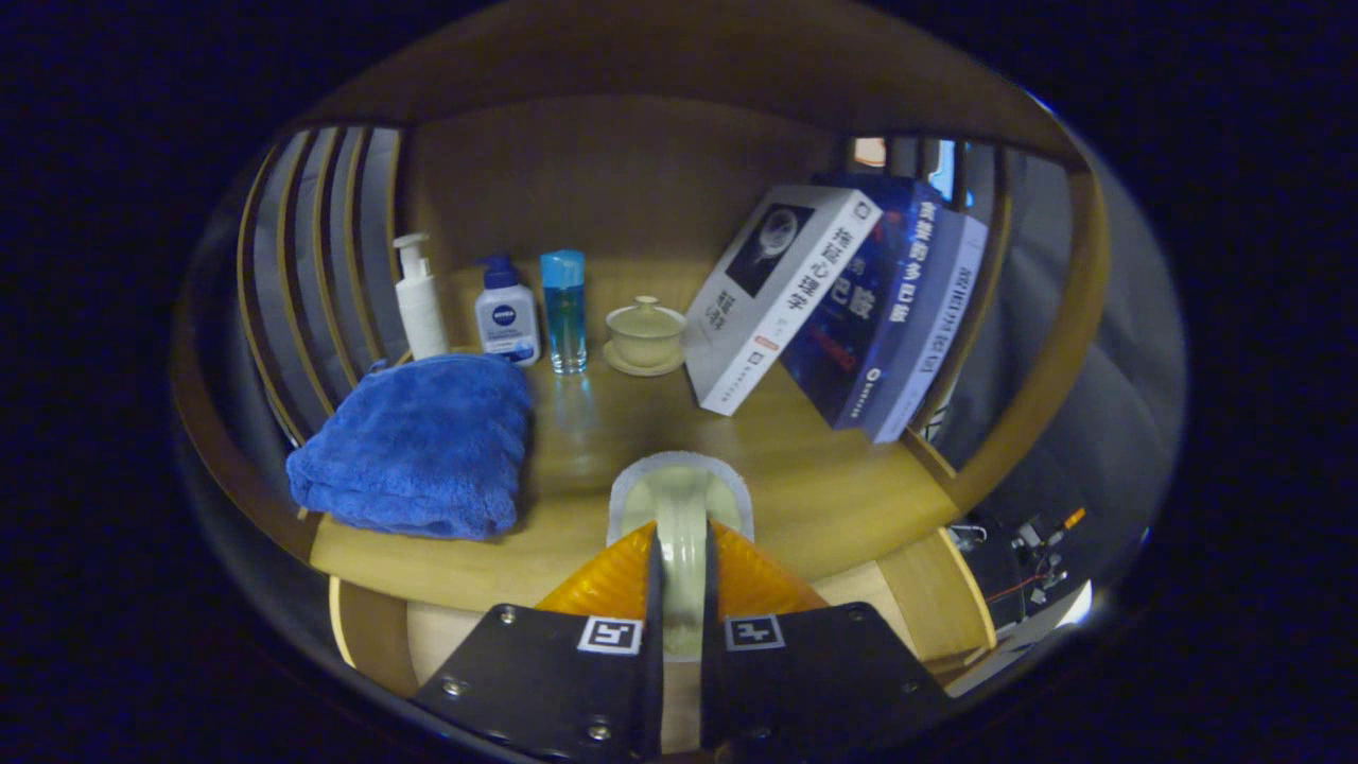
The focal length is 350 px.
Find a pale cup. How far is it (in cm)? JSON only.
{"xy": [645, 331], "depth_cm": 31.3}
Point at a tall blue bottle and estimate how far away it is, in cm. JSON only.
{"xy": [566, 311], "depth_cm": 30.3}
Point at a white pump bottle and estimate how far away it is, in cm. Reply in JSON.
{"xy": [418, 301], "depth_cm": 25.1}
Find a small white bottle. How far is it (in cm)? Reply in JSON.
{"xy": [505, 318], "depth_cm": 30.6}
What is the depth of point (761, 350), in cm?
27.4
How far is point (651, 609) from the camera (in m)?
0.076
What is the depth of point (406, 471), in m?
0.145
